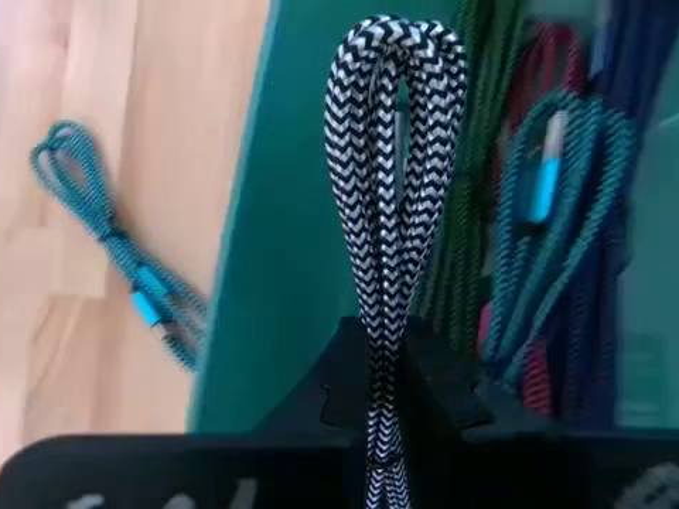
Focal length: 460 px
Q1. Now find how far the point at (382,328) is from the spot at pixel (501,338). Answer in cm.
A1. 7.7 centimeters

Q2. What's the depth of the spot at pixel (393,212) in this frame in cm?
A2. 8.7 centimeters

Q3. Does the camera see the spot at pixel (262,316) at a greater distance than the point at (382,328)? Return a boolean.
A3. true

Q4. closest to cam between the spot at pixel (485,258) and the spot at pixel (368,160)?
A4. the spot at pixel (368,160)

Q5. I need the actual distance from the spot at pixel (393,212) to the spot at pixel (262,316), not the on-screen one. Answer in cm.
A5. 5.6 centimeters

Q6. Depth estimate for the spot at pixel (501,338), please. Answer in cm.
A6. 15.3 centimeters

Q7. delta depth the spot at pixel (128,94) vs the spot at pixel (268,297) in cm?
A7. 11.0 centimeters

Q8. In the actual world, the spot at pixel (368,160) is how far from the spot at pixel (485,258) in cm?
A8. 9.2 centimeters

